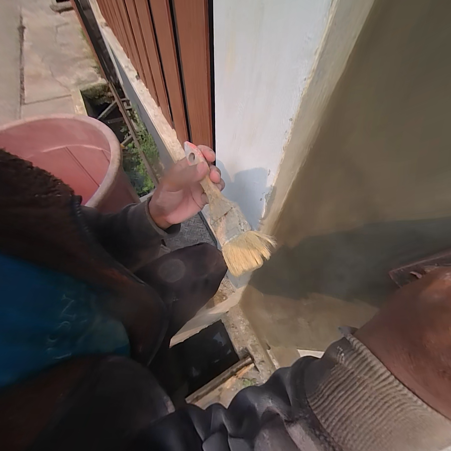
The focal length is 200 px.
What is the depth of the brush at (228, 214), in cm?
23.8
